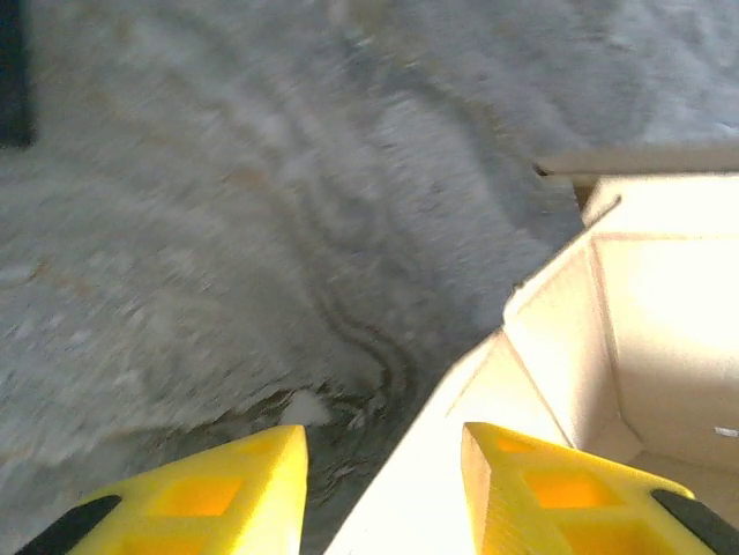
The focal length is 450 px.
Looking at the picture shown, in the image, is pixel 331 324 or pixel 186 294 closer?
pixel 186 294

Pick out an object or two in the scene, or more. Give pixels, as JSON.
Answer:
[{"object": "box wall", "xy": [648, 312]}]

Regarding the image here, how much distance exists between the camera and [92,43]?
11.9 cm

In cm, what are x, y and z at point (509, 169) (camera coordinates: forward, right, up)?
(22.5, 6.7, 5.4)

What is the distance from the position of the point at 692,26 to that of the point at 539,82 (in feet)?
0.596

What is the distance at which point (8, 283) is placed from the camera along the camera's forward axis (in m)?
0.116

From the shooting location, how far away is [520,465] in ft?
0.231

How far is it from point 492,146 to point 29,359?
0.196 meters

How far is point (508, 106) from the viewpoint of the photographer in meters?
0.218

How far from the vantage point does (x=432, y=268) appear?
0.205 m

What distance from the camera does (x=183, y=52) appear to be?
0.132 m

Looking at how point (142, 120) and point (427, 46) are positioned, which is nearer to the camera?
point (142, 120)

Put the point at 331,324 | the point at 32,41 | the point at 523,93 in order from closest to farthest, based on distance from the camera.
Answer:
the point at 32,41 → the point at 331,324 → the point at 523,93

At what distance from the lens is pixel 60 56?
115 mm

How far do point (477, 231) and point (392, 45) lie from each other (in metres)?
0.091

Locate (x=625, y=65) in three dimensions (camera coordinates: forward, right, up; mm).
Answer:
(272, 152, 129)

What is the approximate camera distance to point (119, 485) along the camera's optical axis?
0.067 metres
